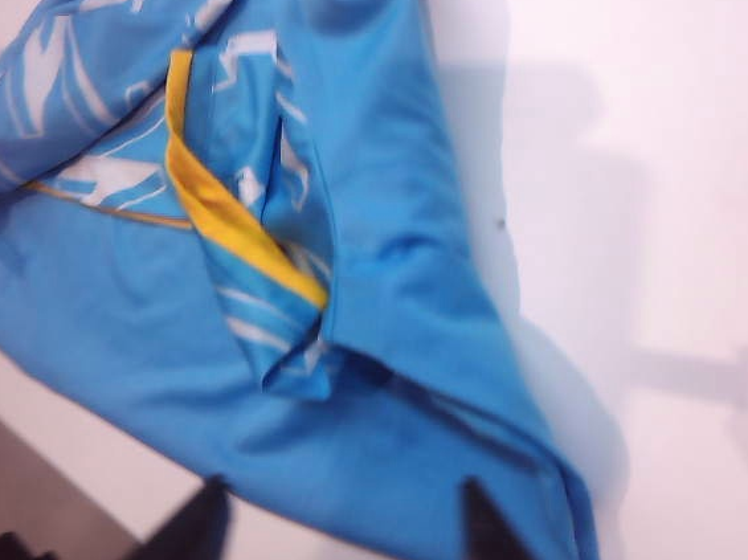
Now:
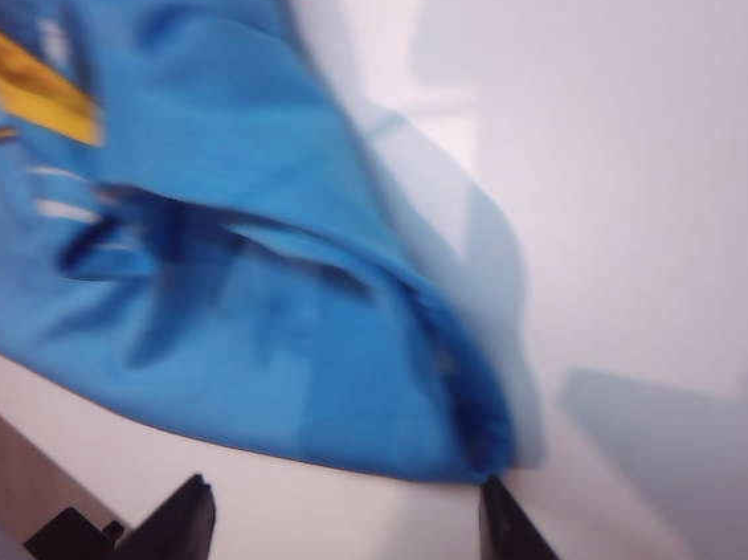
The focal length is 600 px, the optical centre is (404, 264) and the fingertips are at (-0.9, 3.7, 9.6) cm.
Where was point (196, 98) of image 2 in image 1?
[424, 308]
